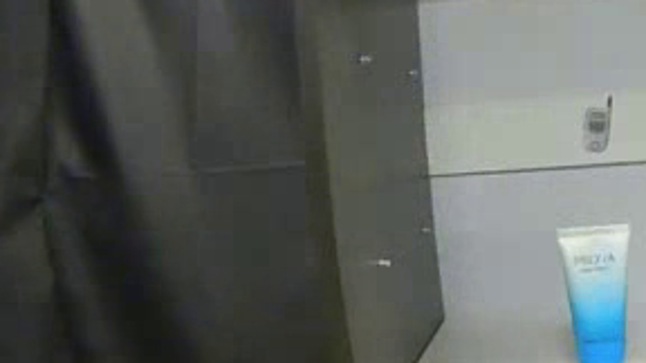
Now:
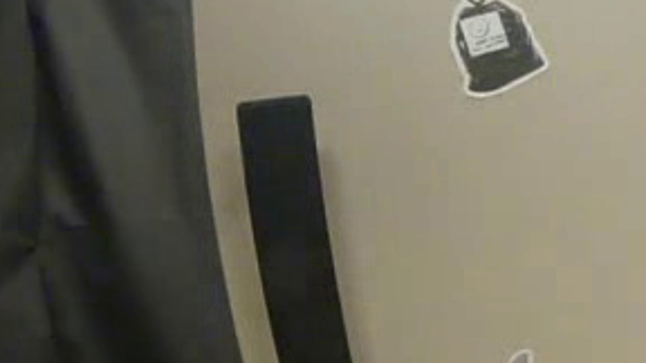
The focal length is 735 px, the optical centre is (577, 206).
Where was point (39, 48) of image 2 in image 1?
[54, 1]
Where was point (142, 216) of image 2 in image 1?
[152, 171]
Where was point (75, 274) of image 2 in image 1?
[80, 228]
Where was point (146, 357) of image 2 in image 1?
[149, 314]
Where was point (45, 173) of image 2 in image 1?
[55, 126]
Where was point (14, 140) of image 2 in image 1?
[25, 91]
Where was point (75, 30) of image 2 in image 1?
out of view
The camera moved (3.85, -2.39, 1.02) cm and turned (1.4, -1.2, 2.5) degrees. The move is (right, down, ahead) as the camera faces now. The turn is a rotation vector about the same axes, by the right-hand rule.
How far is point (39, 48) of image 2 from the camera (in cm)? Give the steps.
Match in image 1: (54, 1)
Lens distortion: too large to triangulate
Depth by eye ≈ 94.2 cm
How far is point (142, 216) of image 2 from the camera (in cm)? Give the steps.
Match in image 1: (152, 171)
Lens distortion: too large to triangulate
Depth by eye ≈ 93.3 cm
